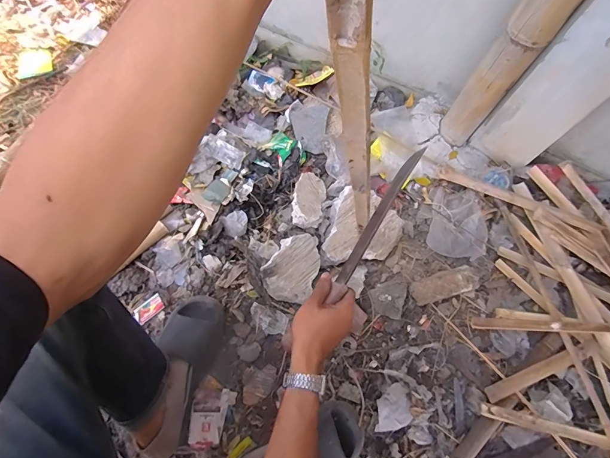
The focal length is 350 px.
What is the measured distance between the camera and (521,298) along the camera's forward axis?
871 mm

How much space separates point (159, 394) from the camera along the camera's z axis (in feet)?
1.968

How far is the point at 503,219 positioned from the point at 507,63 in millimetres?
399

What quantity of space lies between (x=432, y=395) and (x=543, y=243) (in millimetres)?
484

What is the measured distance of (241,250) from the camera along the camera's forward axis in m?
0.839

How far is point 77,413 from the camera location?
15.17 inches

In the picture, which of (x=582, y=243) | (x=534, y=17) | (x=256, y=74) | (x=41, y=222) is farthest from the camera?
(x=256, y=74)

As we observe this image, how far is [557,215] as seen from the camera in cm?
90.2

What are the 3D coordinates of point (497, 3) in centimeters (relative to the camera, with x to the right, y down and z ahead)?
(42.5, -49.8, 75.2)

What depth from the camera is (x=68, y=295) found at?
23.8cm

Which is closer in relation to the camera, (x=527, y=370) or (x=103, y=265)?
(x=103, y=265)

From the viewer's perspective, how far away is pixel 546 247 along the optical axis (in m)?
0.879

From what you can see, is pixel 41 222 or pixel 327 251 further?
pixel 327 251

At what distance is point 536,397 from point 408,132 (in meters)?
0.717

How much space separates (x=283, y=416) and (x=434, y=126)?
87.0 centimetres

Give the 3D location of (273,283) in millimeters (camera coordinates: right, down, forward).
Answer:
(-69, 118, 768)

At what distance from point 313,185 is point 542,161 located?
0.673m

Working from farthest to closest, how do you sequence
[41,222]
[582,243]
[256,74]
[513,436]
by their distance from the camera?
[256,74] → [582,243] → [513,436] → [41,222]

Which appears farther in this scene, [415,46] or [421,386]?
[415,46]

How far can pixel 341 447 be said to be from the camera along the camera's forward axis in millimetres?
688

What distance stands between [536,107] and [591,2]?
0.236 metres

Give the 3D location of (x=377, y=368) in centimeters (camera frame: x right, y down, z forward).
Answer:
(16.2, 30.8, 77.8)

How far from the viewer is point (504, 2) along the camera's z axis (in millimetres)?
743
